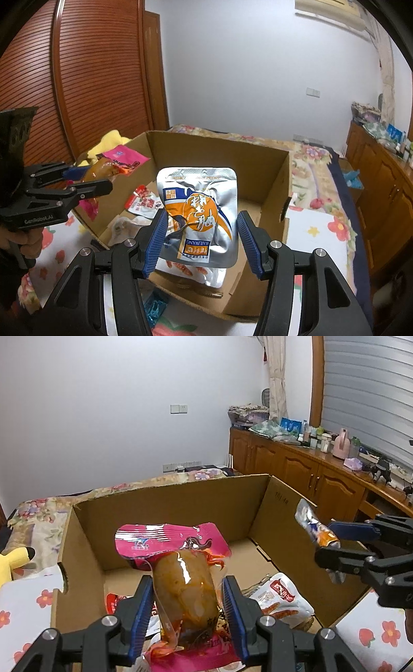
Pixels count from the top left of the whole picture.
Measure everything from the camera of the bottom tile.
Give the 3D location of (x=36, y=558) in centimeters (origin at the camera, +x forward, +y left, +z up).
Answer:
(57.5, 65.2, -19.0)

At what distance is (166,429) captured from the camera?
1.866 m

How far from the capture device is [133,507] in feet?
0.838

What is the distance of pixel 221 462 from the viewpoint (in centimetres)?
231.2

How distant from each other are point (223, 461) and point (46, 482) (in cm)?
186.3

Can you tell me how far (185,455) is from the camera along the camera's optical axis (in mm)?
2086

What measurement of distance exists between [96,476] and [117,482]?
8.80 inches

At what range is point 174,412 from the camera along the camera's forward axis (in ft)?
5.974

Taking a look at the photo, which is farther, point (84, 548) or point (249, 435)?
point (249, 435)

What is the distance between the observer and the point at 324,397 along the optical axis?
1472 mm

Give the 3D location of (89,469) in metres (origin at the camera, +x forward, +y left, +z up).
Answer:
(1.685, 1.067, 0.344)

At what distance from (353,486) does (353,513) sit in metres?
0.166

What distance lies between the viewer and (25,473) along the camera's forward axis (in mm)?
1355

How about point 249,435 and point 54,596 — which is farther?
point 249,435

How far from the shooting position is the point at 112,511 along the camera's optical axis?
0.243 metres

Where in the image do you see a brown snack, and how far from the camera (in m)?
[182,583], 0.092 m

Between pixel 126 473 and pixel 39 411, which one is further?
pixel 126 473

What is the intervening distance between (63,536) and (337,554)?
0.797 ft
